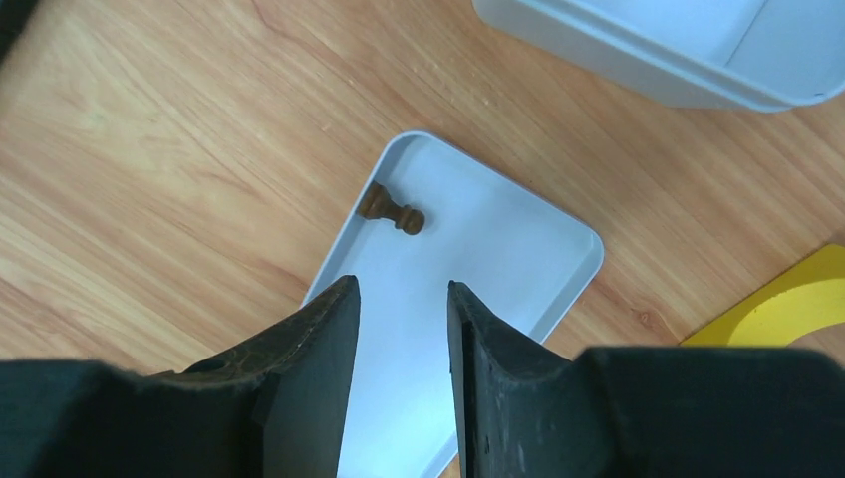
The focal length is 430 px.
Measure the gap from the fingertips to the yellow block. Answer in m. A rough figure will do. Leave out the unit.
Answer: 0.17
Measure the gap from the fingertips to the white tray seen at (500, 243). Answer in m. A rough figure will do. Leave out the unit.
Answer: 0.06
